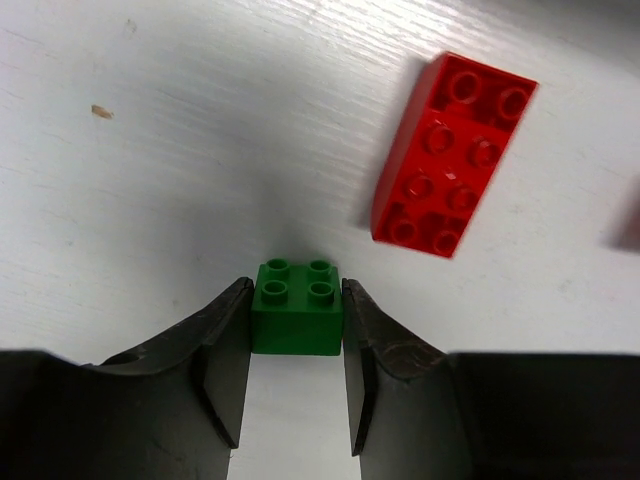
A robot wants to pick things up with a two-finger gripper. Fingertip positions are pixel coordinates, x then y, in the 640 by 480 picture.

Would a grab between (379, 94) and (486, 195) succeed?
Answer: Yes

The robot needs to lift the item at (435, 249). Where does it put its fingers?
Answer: [[364, 135], [500, 176]]

